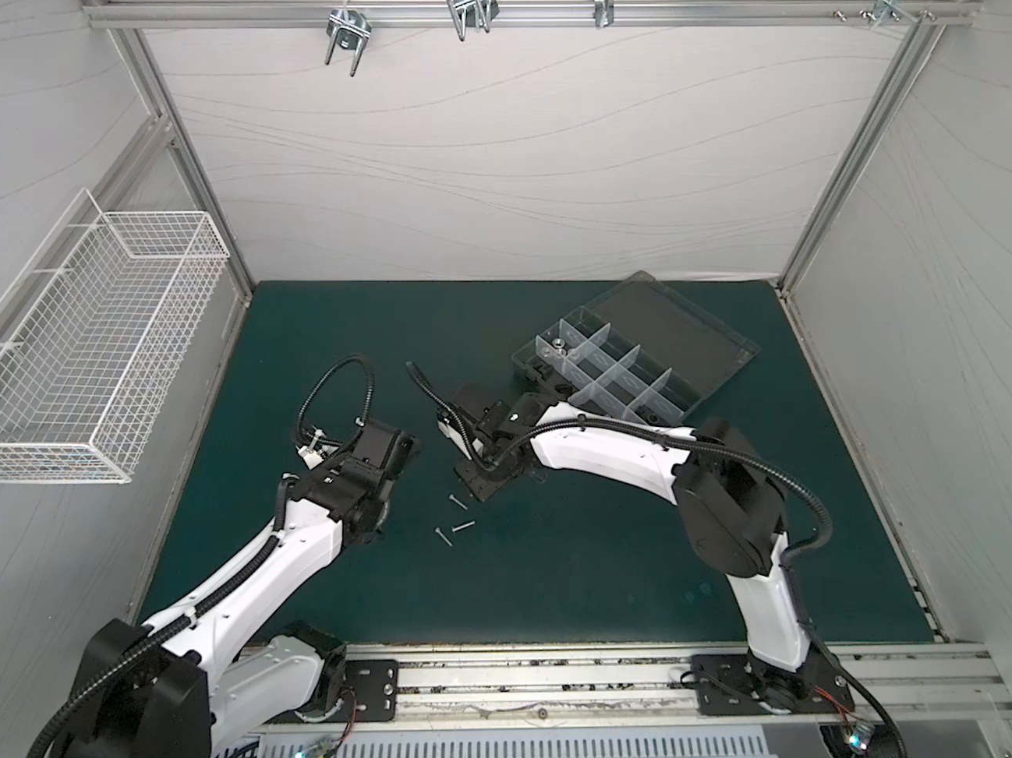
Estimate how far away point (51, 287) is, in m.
0.686
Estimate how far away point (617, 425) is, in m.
0.597
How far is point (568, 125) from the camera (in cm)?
99.1
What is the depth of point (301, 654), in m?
0.625
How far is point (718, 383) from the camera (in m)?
1.051
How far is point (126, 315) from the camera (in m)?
0.759
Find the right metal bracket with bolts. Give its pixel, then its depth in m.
(889, 5), 0.786 m
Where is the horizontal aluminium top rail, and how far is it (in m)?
(447, 10), 0.691 m
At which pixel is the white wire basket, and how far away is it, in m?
(72, 378), 0.697 m
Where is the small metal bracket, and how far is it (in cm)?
(605, 14), 80.3 cm
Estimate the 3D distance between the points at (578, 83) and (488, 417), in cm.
57.3
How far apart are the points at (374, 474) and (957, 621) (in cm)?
89.2
